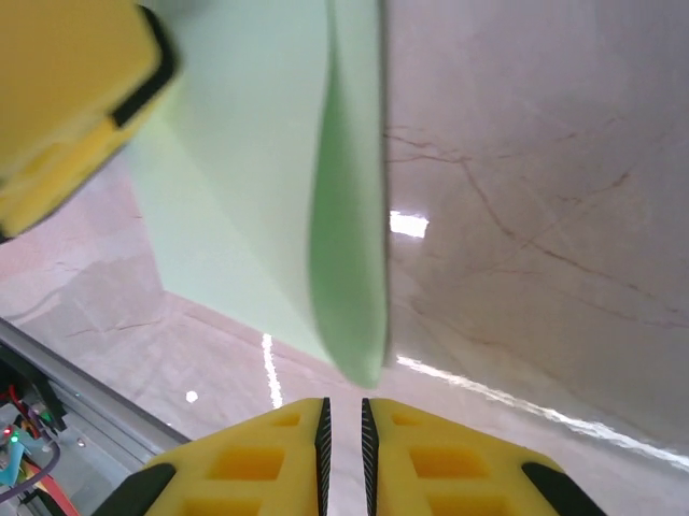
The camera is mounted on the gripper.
**Is pixel (361, 117) more in the foreground than pixel (405, 335)? Yes or no?**
yes

**What's the distance to pixel (48, 86) from the camera position (centimetres)?**
6.2cm

**How far from the camera would you say pixel (509, 416) is (centimetres)?**
9.4cm

**Please estimate how far pixel (509, 416) lies from pixel (405, 335). Answer in centimetres.**
2.9cm

**distance from camera to pixel (253, 19) (centimetres)?**
8.3cm

**How far back from the lens is pixel (378, 436) (centimetres)?**
7.1cm

**distance camera pixel (135, 123)
Answer in centimetres.**
10.7cm

**What's the spatial distance between pixel (253, 19) and pixel (135, 123) (centimetres)?**
4.5cm

